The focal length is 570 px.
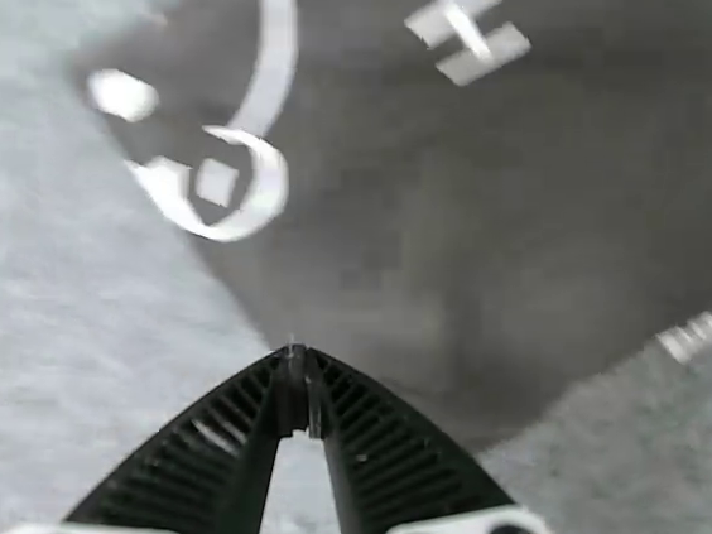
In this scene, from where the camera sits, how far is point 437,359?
17.5cm

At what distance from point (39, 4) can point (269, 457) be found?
132 millimetres

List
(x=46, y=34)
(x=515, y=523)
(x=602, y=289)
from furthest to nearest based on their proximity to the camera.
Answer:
(x=602, y=289), (x=46, y=34), (x=515, y=523)

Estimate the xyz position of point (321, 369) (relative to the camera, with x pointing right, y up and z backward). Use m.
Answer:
(-0.007, -0.021, -0.119)

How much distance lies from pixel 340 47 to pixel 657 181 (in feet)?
0.312

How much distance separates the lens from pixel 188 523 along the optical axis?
7.9cm

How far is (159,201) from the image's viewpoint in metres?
0.161

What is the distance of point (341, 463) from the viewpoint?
0.094 m

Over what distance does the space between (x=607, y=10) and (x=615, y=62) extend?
0.52 inches

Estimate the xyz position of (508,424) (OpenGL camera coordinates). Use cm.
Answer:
(4.7, -4.9, -18.1)

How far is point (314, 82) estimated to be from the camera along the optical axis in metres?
0.155

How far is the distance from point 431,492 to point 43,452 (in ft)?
0.481

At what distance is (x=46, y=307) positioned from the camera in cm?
16.8

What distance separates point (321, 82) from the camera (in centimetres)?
15.5

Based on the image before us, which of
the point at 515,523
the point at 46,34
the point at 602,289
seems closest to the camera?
the point at 515,523

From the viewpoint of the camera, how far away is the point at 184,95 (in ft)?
0.509

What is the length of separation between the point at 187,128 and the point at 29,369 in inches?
3.51

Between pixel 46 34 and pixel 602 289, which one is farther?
pixel 602 289

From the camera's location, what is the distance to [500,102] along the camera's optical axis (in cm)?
15.8

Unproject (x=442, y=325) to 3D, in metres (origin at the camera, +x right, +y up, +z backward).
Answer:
(0.026, -0.017, -0.173)

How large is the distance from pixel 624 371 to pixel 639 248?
0.125ft

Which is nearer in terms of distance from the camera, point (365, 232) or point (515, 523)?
point (515, 523)
